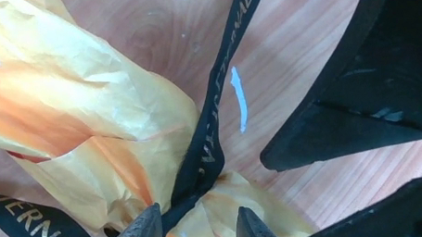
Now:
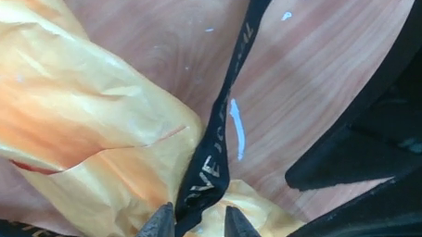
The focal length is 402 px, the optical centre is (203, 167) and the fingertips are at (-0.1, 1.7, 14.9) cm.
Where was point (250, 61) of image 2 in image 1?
[251, 26]
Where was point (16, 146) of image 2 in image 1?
out of view
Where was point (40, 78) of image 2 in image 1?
[18, 61]
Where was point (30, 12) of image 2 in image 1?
out of view
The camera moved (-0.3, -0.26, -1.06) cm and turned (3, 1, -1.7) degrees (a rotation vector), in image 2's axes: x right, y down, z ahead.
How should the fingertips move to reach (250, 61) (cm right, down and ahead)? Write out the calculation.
In image 1: (251, 26)
Lens distortion: small
Without the rotation = (251, 26) rotated by (-3, -1, 1.7) degrees = (247, 51)
Shift in y = 51 - 61 = -10 px
Pixels from centre = 51 - 167 = -116 px
Depth = (focal length * move down - pixels from centre * move ahead) / shift = (402 * (-0.26) - (-116) * (-1.06)) / (-10) = (-104.52 - 122.96) / (-10) = -227.48 / (-10) = 22.7 cm
Right of the camera = (x - centre x) * depth / focal length = (250 - 203) * 22.7 / 402 = 2.7 cm
Down from the camera = (y - centre y) * depth / focal length = (61 - 167) * 22.7 / 402 = -6.0 cm
Offset = (right, down, depth) - fingertips = (2.7, -6.0, 22.7) - (-0.1, 1.7, 14.9) = (2.8, -7.7, 7.8) cm
If I closed now, would that point be between the fingertips? no
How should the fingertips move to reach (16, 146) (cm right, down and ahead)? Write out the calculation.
In image 1: out of view, so can't triangulate
Estimated depth ~ 15.3 cm
Right of the camera = (x - centre x) * depth / focal length = (16 - 203) * 15.3 / 402 = -7.1 cm
Down from the camera = (y - centre y) * depth / focal length = (146 - 167) * 15.3 / 402 = -0.8 cm
Offset = (right, down, depth) - fingertips = (-7.1, -0.8, 15.3) - (-0.1, 1.7, 14.9) = (-7.0, -2.5, 0.4) cm
If I closed now, would that point be between the fingertips? no
